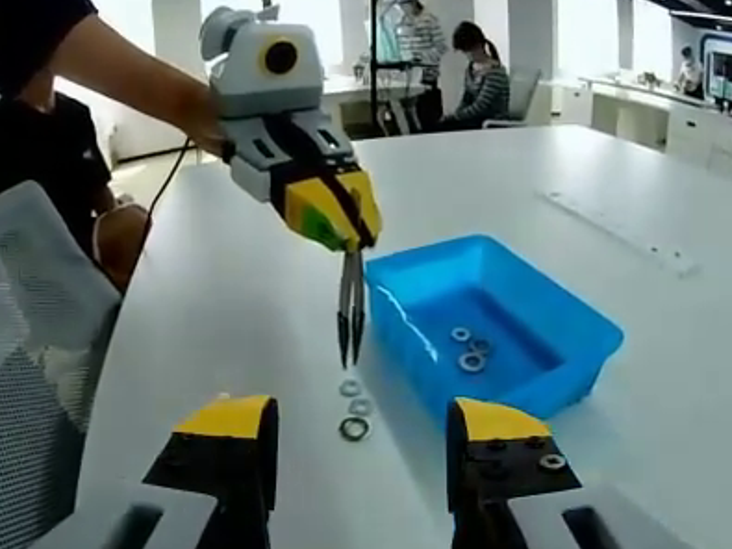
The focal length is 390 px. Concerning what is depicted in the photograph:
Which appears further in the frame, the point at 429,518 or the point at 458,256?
the point at 458,256

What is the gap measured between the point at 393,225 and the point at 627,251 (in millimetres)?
292

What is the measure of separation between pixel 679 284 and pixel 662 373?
15.2 cm

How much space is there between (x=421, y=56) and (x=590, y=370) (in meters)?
2.456

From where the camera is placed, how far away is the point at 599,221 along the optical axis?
45.9 centimetres

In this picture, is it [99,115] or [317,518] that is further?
[99,115]

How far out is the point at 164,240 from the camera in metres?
0.473

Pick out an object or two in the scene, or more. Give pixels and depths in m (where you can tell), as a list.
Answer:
- container (577,345)
- tweezers (349,301)
- washers (358,408): 0.245 m

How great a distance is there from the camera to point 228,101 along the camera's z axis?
0.224 m

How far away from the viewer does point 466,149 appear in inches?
31.10

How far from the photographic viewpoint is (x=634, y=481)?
0.166 metres

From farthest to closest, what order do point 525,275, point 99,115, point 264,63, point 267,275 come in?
point 99,115
point 267,275
point 525,275
point 264,63

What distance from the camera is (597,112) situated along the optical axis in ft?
8.164

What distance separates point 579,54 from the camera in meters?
3.973

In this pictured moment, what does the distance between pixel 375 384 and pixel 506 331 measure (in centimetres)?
11.4

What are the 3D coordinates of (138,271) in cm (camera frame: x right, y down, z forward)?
(-26.5, 0.4, 40.3)

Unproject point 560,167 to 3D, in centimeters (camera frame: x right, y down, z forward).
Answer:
(37.4, -19.5, 66.4)

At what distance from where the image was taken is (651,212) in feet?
1.561
